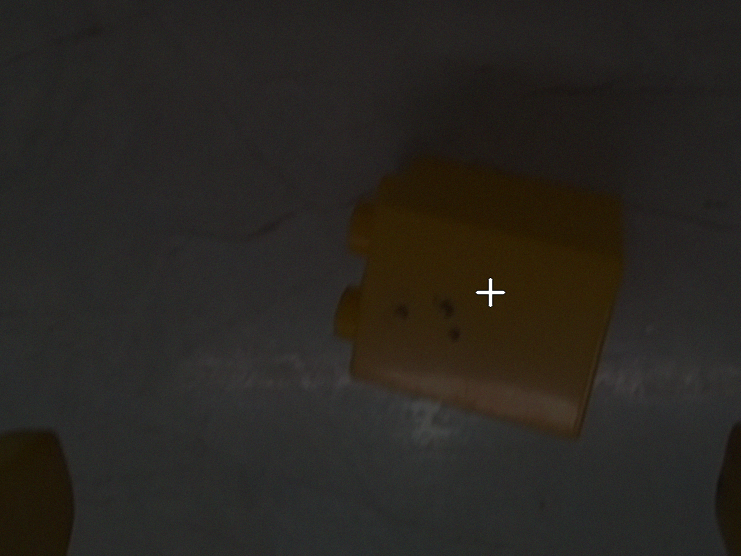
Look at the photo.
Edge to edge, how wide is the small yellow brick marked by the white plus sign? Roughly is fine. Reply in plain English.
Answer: The physical width of the small yellow brick marked by the white plus sign comes out to 4 centimeters.
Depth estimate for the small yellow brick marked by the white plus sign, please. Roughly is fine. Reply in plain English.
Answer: Measured from the camera, the small yellow brick marked by the white plus sign is 13 centimeters away.
